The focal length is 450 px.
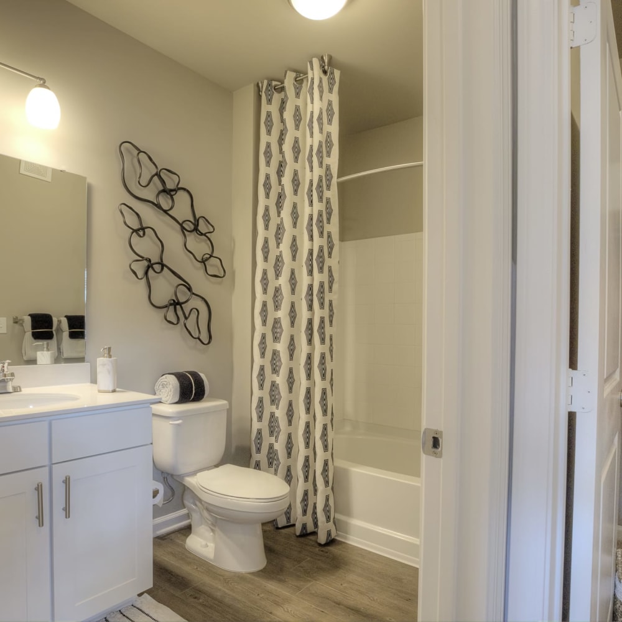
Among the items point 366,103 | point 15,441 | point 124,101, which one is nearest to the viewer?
point 15,441

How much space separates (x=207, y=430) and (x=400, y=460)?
1.35 m

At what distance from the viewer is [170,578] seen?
1.99m

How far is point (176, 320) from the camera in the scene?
2496 mm

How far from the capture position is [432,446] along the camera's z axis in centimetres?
88

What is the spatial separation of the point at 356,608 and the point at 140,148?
7.70ft

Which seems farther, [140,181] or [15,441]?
[140,181]

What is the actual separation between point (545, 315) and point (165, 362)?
2.02m

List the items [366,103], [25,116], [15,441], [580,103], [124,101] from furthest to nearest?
[366,103], [124,101], [25,116], [15,441], [580,103]

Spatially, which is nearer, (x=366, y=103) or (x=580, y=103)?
(x=580, y=103)

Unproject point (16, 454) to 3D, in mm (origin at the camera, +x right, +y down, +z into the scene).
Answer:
(-919, 448, 1416)

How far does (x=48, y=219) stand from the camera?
199cm

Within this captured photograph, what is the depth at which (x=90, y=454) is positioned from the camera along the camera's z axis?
159 cm

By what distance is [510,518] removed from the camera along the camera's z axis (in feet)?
2.95

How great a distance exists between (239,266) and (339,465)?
51.0 inches

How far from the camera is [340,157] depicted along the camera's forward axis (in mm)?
3422

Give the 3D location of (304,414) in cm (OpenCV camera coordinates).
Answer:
(-3, 55, 241)

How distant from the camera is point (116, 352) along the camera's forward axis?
2.24 m

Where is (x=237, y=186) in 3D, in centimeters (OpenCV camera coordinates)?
(-45, -76, 279)

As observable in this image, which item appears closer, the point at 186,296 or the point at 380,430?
the point at 186,296

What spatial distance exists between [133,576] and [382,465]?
5.67 ft

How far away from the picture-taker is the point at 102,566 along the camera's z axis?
1618 mm

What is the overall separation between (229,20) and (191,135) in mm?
661
